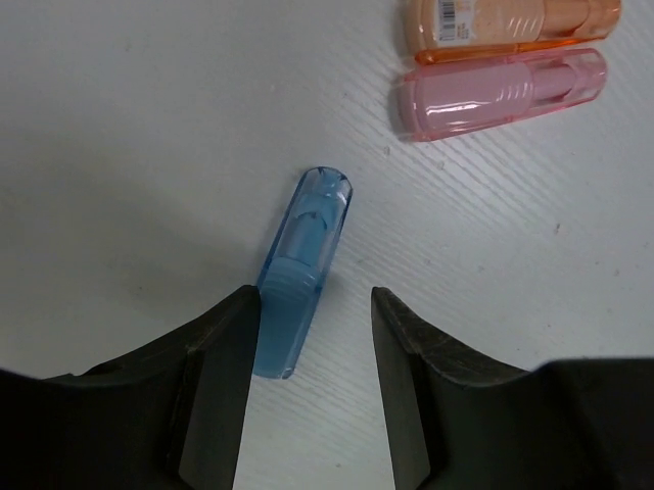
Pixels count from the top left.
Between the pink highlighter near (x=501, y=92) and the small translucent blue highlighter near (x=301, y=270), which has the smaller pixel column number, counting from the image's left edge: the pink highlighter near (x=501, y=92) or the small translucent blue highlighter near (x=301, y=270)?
the small translucent blue highlighter
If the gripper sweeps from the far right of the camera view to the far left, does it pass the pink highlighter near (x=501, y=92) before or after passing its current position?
before
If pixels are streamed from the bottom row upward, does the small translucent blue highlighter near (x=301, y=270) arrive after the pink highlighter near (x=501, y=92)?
no
